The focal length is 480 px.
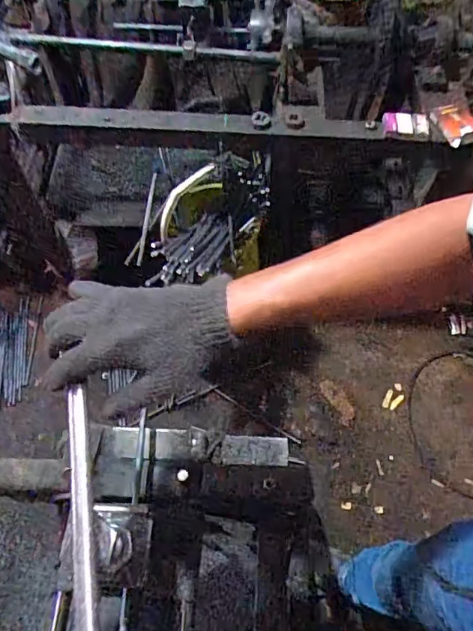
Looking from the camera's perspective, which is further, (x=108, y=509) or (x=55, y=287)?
(x=55, y=287)

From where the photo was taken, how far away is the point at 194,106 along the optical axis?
133.8cm

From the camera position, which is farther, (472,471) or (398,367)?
(398,367)

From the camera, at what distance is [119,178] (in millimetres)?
1353

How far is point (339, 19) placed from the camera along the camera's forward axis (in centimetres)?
107.3

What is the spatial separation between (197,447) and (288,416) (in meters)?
0.745

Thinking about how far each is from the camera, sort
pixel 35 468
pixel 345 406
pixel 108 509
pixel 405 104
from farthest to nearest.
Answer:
pixel 345 406, pixel 405 104, pixel 35 468, pixel 108 509

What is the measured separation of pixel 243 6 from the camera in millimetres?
1029

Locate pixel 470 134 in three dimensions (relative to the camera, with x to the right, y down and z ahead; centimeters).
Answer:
(45.3, -35.1, 92.2)

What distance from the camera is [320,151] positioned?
98.9cm

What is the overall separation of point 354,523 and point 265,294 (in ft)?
3.394

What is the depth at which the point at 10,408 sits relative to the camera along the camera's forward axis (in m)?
1.402

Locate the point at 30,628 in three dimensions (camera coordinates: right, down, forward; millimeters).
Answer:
(-467, 709, 1087)

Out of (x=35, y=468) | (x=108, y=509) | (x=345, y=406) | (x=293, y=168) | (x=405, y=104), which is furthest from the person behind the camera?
(x=345, y=406)

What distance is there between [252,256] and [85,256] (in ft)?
1.889

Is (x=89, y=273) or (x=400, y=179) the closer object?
(x=400, y=179)

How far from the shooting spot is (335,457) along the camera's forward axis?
129.4cm

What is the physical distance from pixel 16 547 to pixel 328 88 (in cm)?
134.3

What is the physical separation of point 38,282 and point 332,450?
3.311ft

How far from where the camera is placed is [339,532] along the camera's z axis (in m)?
1.228

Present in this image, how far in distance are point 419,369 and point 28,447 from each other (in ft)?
3.824

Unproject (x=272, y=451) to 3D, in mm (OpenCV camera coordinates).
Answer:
(47, 177, 623)

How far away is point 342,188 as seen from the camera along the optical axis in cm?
112.7
